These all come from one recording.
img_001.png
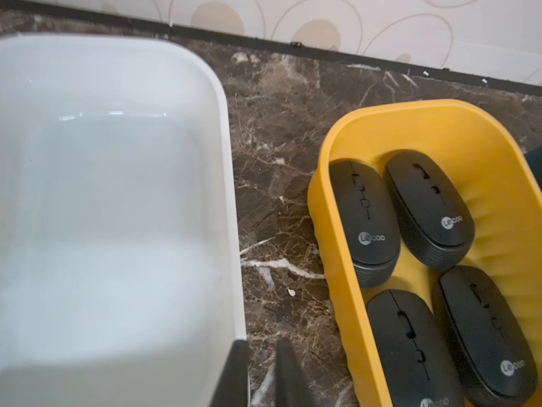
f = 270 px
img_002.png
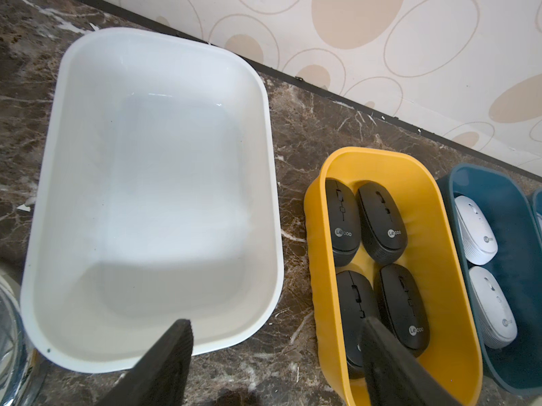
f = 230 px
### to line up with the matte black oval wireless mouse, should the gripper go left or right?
Right

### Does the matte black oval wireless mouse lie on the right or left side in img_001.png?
Right

